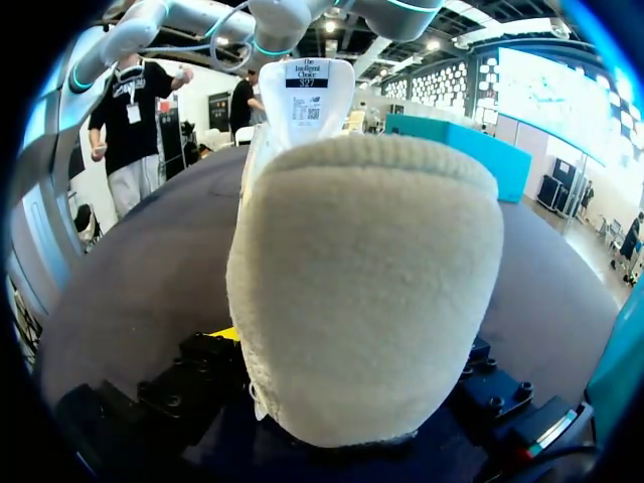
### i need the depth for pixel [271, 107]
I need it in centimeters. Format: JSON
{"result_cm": 13.2}

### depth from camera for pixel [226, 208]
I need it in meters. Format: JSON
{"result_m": 0.277}

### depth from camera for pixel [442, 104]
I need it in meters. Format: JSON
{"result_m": 4.772}

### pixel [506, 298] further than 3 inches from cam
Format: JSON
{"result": true}

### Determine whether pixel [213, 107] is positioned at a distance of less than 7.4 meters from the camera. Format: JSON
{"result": true}

